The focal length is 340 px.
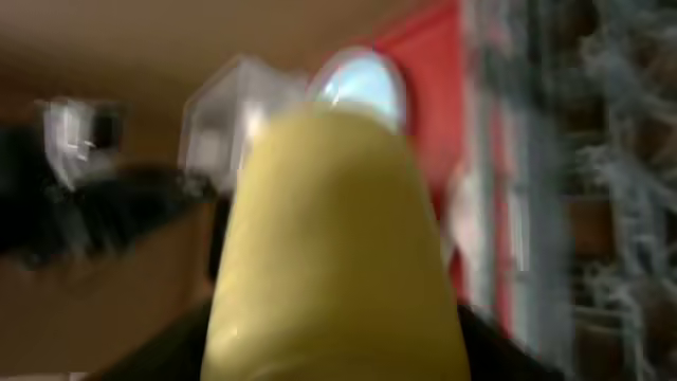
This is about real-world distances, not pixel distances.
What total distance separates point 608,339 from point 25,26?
98.2 centimetres

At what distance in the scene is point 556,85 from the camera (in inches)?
9.45

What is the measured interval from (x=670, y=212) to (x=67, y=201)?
0.413 metres

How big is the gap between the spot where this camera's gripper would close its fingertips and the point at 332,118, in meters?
0.055

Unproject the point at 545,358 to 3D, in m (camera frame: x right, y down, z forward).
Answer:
(0.125, 0.100, 0.202)

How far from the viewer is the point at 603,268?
210mm

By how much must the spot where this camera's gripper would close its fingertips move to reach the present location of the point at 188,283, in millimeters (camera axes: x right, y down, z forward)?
(-398, 220, 835)

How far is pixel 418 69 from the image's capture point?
14.45 inches

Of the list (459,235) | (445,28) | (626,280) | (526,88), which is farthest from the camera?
(445,28)

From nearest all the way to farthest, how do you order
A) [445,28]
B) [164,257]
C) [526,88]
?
1. [526,88]
2. [445,28]
3. [164,257]

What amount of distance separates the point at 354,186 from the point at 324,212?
0.40 inches

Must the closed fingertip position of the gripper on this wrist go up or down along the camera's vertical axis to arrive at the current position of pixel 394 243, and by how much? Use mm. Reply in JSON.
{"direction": "up", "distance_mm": 23}

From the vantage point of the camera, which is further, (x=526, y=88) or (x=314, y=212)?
(x=526, y=88)

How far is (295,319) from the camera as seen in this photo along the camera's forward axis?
6.3 centimetres

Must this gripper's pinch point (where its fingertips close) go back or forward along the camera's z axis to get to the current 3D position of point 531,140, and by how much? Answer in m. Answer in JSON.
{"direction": "forward", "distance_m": 0.130}

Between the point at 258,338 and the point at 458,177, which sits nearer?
the point at 258,338

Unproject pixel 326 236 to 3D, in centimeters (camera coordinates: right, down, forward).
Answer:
(-0.2, 1.0, 7.3)

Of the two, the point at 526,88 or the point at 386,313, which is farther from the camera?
the point at 526,88

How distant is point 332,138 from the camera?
91 millimetres

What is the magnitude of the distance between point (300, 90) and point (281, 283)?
529 mm

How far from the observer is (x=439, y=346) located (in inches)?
2.63

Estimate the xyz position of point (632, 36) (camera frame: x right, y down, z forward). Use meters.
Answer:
(0.184, -0.095, 0.211)

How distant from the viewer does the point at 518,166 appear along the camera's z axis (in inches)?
8.49

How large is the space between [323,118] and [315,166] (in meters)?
0.019

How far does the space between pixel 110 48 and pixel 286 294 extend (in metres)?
0.857

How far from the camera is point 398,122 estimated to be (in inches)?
14.51

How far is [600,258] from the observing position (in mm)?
213
